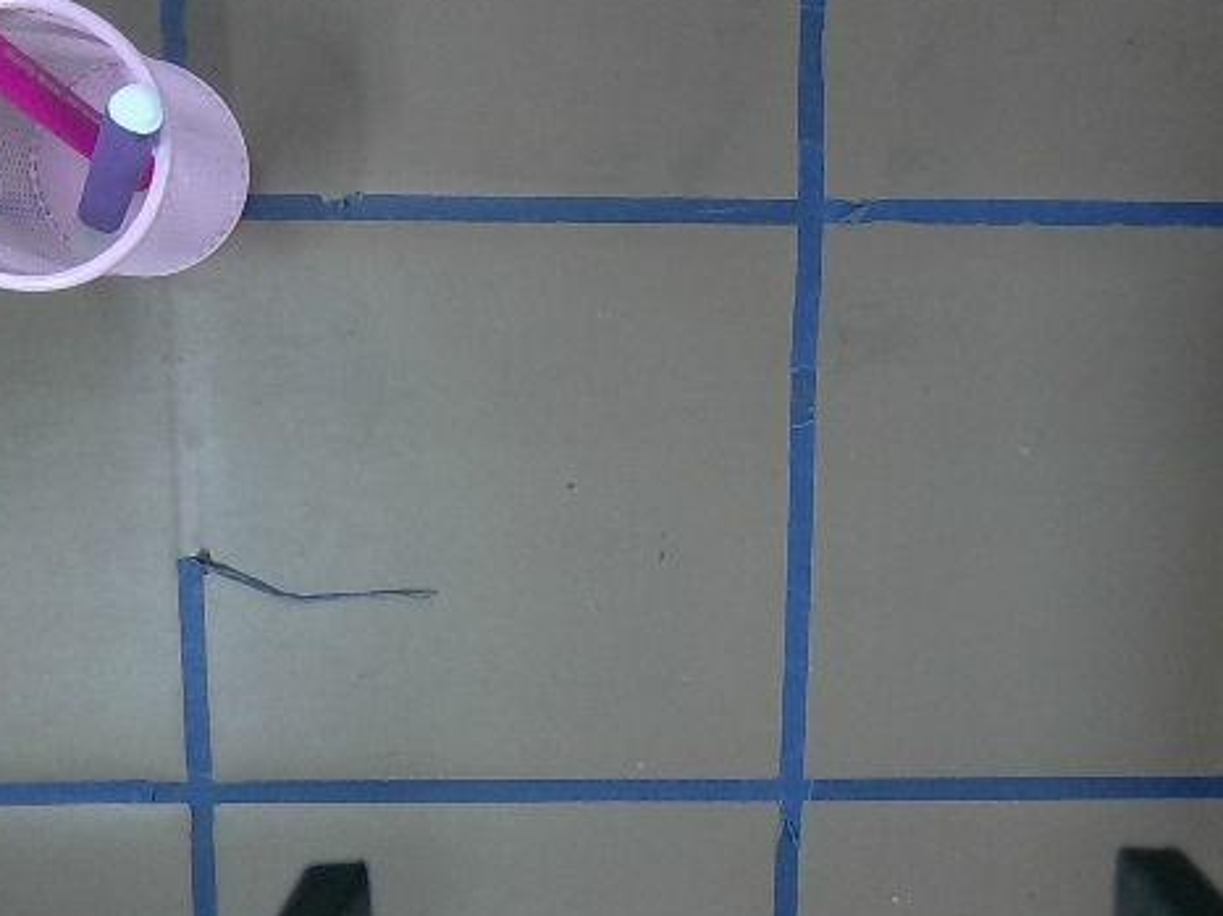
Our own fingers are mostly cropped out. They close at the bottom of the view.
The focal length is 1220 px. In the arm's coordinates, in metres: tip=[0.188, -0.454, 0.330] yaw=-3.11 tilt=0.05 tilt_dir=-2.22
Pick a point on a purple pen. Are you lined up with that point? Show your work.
Purple pen: pixel (124, 148)
Going straight down, the gripper lands at: (653, 525)
Offset right in the picture: about -0.160 m
Offset up in the picture: about 0.134 m
Picture right, in the arm's axes = (cos(yaw), sin(yaw)) = (cos(-3.11), sin(-3.11)) = (-1.000, -0.032)
Picture up, in the arm's axes = (-sin(yaw), cos(yaw)) = (0.032, -1.000)
Move = offset right * picture right + offset up * picture up = -0.160 * (-1.000, -0.032) + 0.134 * (0.032, -1.000) = (0.164, -0.129) m
Goal = tip + move = (0.188, -0.454) + (0.164, -0.129) = (0.352, -0.583) m
Distance to move = sqrt(0.164^2 + (-0.129)^2) = 0.209 m
Lined up (within 0.02 m)? 0.209 >= 0.02, so no
